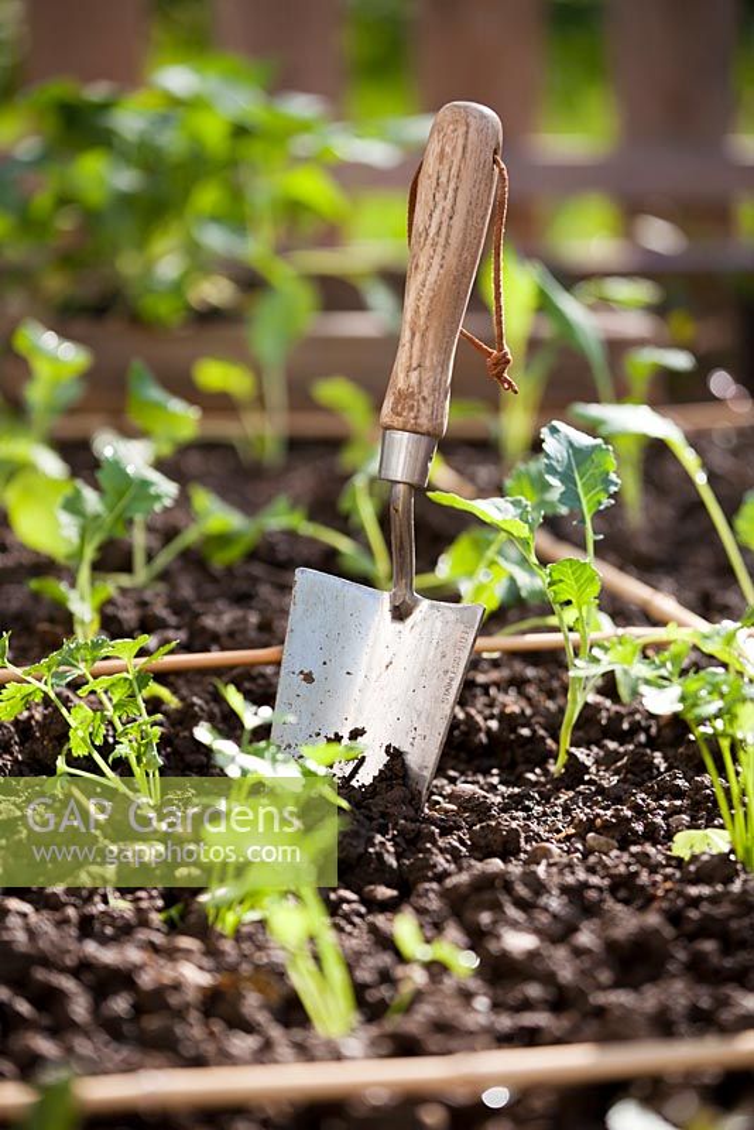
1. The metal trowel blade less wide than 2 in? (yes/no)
No.
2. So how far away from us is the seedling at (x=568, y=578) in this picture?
32.5 in.
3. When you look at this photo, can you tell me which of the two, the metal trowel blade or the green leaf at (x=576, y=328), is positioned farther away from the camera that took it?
The green leaf.
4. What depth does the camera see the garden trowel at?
34.4 in.
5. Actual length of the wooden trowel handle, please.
4.8 in.
